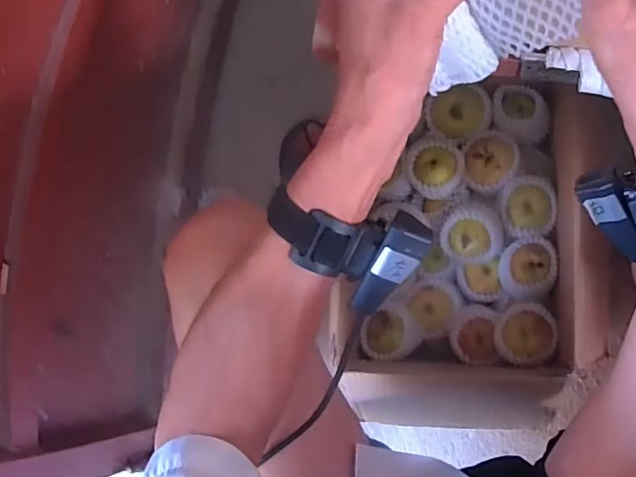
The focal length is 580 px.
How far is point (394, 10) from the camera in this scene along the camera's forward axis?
304mm

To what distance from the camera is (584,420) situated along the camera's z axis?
1.495ft

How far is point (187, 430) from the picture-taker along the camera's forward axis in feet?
1.192

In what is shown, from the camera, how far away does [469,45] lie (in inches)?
13.52

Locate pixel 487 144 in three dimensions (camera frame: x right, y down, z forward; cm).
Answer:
(21.4, -12.0, 70.9)

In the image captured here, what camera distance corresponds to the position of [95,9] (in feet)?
2.155

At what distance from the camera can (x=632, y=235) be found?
0.344 m

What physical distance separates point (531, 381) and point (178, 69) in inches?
28.06

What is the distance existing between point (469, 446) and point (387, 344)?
0.244 metres

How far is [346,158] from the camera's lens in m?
0.326

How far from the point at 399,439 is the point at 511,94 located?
53.3 cm

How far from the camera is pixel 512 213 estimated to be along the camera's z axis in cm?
70.2

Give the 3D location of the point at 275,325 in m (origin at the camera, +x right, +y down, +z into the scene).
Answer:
(-0.027, 0.052, 0.350)

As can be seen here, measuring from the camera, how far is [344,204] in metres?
0.340

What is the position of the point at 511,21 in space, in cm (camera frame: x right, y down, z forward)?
(12.0, -13.8, 33.6)
